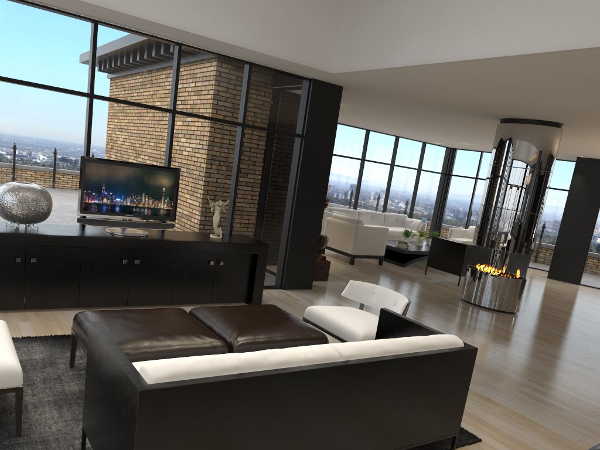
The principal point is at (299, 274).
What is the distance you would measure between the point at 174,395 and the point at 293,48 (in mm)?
4621

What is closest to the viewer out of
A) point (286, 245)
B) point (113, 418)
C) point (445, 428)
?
point (113, 418)

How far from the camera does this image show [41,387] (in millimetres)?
3349

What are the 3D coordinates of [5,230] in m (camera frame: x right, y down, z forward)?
(-2.55, -0.38, 4.48)

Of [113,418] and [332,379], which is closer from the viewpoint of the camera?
[113,418]

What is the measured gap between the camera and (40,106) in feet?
16.3

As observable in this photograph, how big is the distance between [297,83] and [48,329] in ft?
13.4

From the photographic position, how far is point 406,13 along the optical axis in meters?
5.00

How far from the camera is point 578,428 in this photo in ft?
13.1

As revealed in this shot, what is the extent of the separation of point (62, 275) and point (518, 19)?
4453mm

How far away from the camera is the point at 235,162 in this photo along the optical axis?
20.5ft

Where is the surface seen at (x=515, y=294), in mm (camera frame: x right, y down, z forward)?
(3134, 288, 7508)

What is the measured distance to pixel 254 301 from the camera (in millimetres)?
5946

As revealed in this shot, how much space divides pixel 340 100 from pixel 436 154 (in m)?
7.75

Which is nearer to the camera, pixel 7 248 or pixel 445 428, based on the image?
pixel 445 428

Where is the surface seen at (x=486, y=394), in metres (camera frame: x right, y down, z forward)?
(1.59, 1.02, 4.40)

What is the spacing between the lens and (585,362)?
5743 mm

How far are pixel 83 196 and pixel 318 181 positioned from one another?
10.0 feet

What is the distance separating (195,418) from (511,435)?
2.58m

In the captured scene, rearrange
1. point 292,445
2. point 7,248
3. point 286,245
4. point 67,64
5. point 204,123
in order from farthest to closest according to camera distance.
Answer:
point 286,245, point 204,123, point 67,64, point 7,248, point 292,445

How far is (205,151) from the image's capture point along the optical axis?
6001 millimetres

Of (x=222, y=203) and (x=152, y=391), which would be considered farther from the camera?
(x=222, y=203)

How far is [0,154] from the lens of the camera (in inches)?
192
